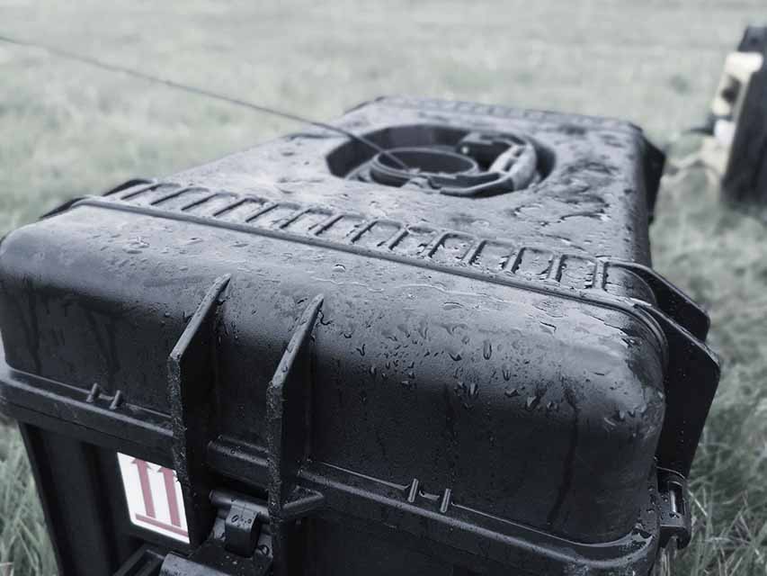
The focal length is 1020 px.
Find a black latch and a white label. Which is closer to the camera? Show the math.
Black latch: at (673, 508), depth: about 72.3 cm
White label: at (154, 497), depth: about 80.8 cm
Compare the depths: 72.3 < 80.8
Closer: black latch
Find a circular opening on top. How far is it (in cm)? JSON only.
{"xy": [426, 160], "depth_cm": 114.2}
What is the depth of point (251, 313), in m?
0.716
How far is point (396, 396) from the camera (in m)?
0.685
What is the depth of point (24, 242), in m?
0.770
